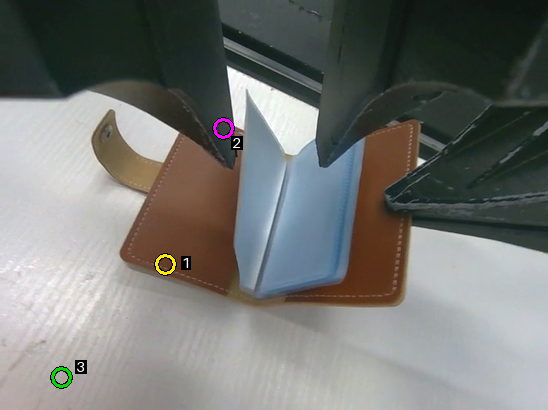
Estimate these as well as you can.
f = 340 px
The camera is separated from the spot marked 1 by 16.6 centimetres.
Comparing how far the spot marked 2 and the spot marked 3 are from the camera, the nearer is the spot marked 2.
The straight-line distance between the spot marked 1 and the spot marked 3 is 6.3 centimetres.
